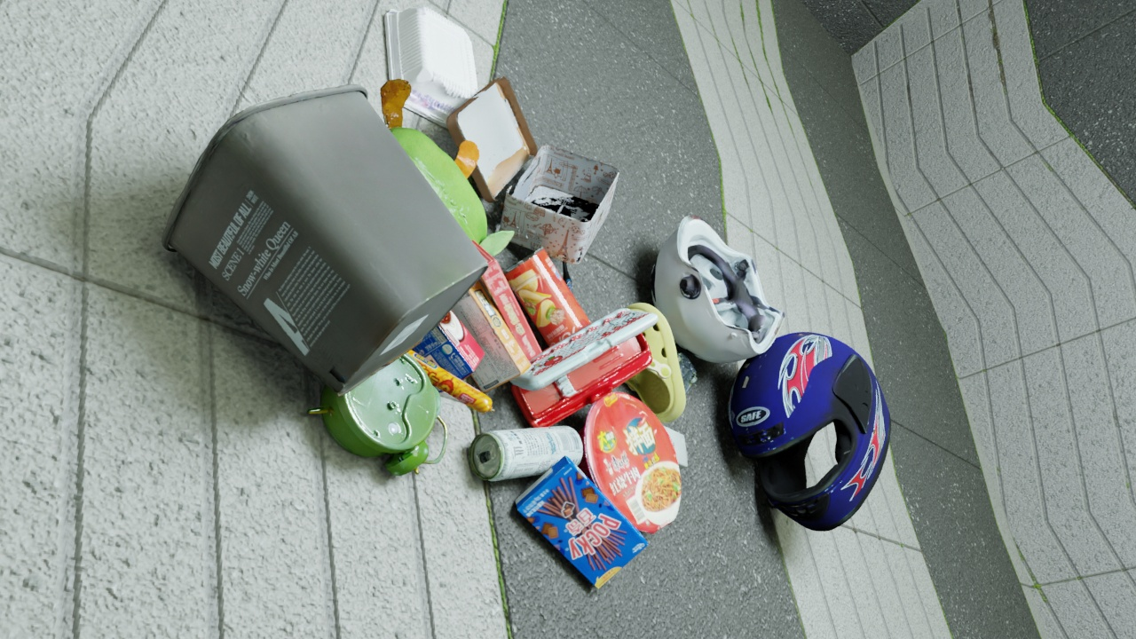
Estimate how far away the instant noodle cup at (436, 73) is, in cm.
116.7
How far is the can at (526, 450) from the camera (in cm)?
98.4
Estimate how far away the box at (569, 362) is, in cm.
104.2
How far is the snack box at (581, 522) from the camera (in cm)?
98.9
